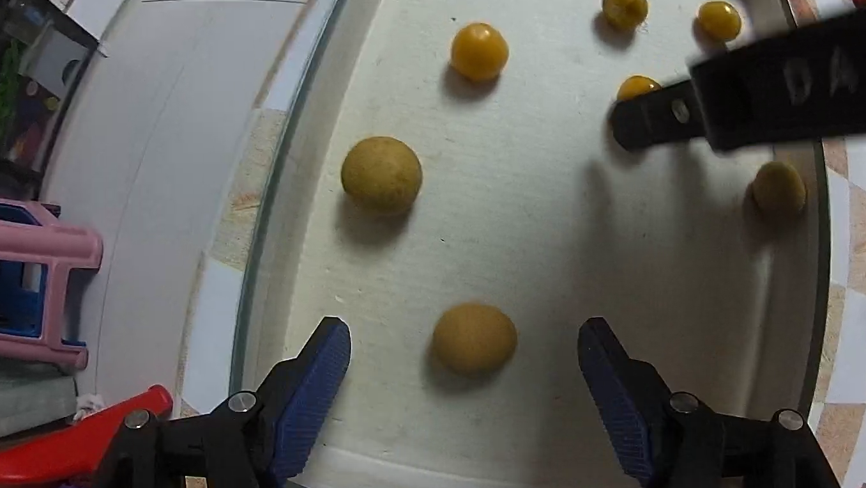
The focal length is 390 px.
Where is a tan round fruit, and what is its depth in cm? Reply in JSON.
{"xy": [474, 336], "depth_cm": 11.4}
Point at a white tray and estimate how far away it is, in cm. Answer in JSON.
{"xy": [588, 487], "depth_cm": 12.4}
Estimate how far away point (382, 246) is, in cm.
13.6
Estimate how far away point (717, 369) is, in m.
0.13
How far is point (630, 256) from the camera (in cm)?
13.8
